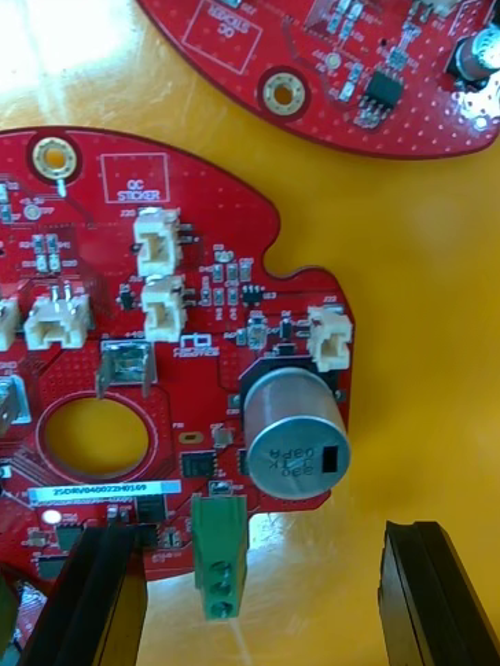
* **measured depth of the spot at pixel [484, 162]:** 9 cm
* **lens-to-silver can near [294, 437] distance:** 8 cm
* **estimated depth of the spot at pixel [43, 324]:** 8 cm
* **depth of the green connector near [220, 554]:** 10 cm
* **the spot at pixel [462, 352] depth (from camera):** 11 cm
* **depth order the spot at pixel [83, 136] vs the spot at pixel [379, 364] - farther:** the spot at pixel [379, 364]
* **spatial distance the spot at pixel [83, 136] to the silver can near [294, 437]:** 5 cm
